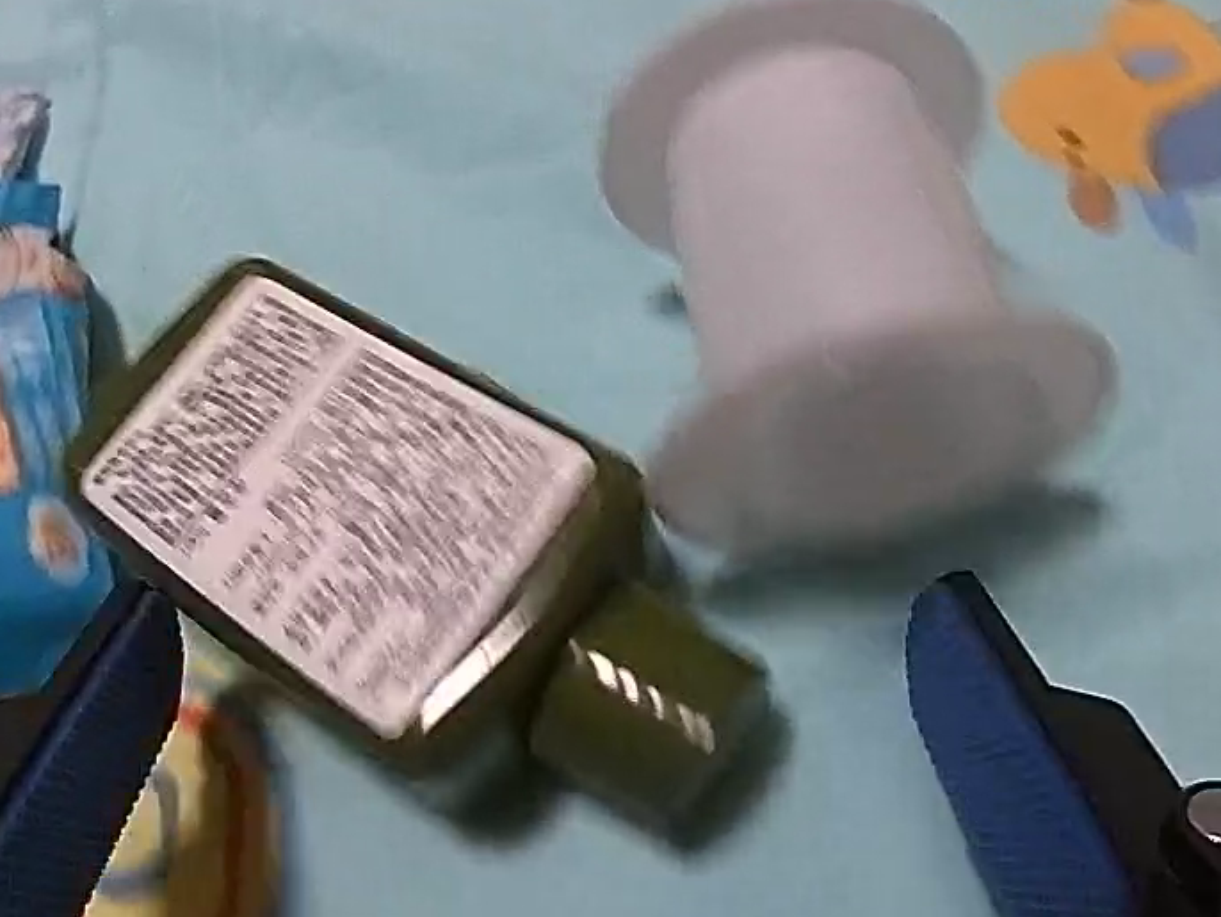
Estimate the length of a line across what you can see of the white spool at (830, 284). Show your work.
Actual size ≈ 5.9 cm
Edge pixels: (732, 10), (920, 531)
Size in pixels = √((920 - 732)² + (531 - 10)²) = 554 px
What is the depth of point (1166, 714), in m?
0.10
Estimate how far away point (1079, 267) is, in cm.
13.9
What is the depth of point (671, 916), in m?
0.10
